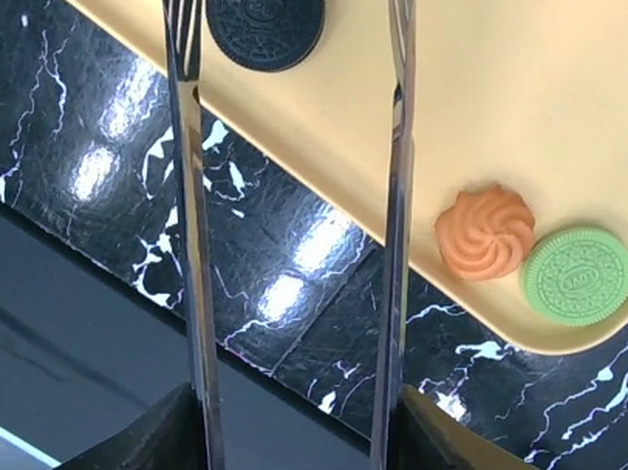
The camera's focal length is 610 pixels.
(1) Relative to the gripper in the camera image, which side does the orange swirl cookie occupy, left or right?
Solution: Right.
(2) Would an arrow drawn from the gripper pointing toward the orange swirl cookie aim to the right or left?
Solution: Right.
